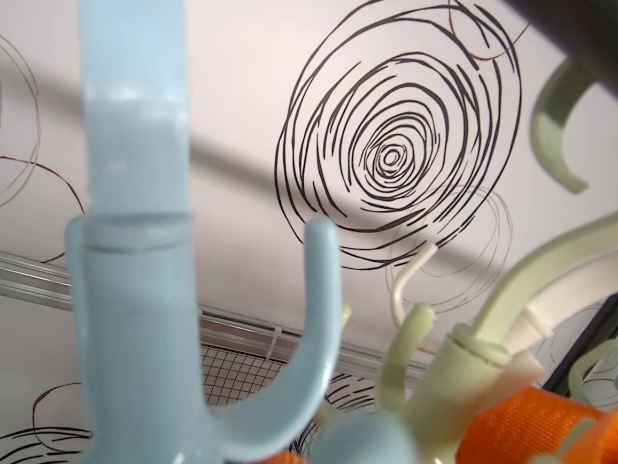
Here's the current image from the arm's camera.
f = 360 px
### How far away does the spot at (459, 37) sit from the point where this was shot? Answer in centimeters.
44 cm.

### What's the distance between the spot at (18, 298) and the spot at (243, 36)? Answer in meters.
0.36 m.

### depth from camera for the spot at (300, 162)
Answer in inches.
17 in.

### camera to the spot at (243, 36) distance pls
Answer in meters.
0.35 m.

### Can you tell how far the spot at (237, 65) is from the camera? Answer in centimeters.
36 cm.

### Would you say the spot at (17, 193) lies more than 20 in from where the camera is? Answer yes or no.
No.

